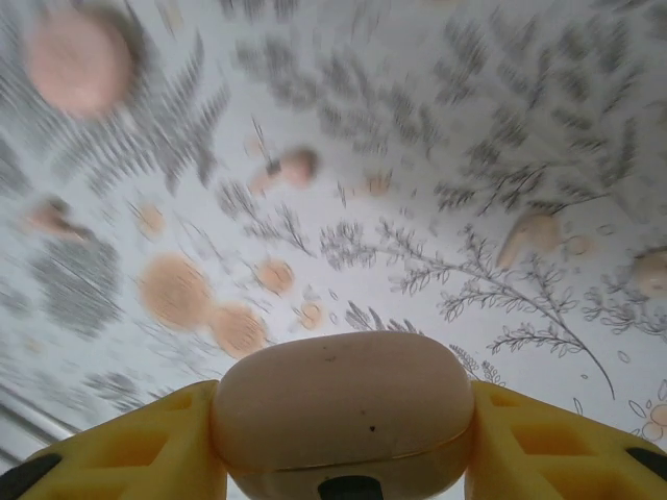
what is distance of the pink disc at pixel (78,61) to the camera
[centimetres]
~18.7 centimetres

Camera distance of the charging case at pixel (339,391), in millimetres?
~75 millimetres

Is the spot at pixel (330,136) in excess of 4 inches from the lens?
Yes

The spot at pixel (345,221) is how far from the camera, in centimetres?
~20.1 centimetres

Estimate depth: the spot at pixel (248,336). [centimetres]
~21.9 centimetres

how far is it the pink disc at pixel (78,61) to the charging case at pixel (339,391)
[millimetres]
~200 millimetres

